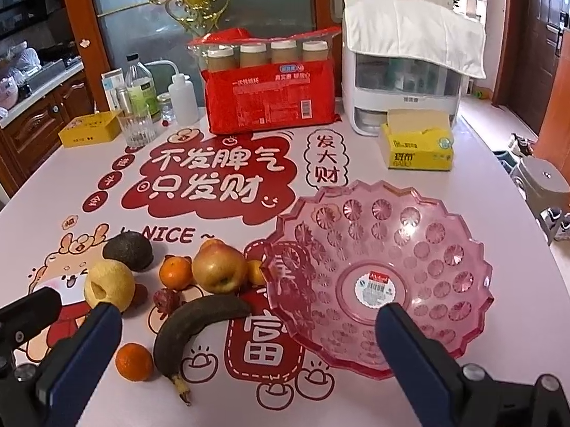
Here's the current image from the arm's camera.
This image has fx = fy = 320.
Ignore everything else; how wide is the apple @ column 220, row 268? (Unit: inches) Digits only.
2.6
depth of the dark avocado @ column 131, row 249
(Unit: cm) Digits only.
41.5
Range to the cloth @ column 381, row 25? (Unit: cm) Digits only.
46.0
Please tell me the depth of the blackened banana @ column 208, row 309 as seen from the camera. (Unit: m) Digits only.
0.357
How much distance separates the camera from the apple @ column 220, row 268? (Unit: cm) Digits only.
35.7
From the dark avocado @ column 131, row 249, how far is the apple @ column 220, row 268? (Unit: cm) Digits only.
14.3
